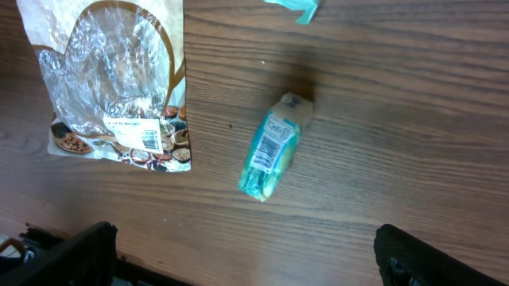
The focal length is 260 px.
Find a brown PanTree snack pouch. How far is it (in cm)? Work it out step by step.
Position in the image: (106, 43)
Edges: (47, 88), (184, 81)
Apparent size = sqrt((184 - 47)^2 + (88 - 81)^2) = 137 px
Real size: about 11.6 cm
Depth = focal length * real size / apparent size = 260 * 11.6 / 137 = 22.0 cm
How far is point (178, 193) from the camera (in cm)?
30.3
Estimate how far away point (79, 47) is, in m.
0.210
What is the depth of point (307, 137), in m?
0.220
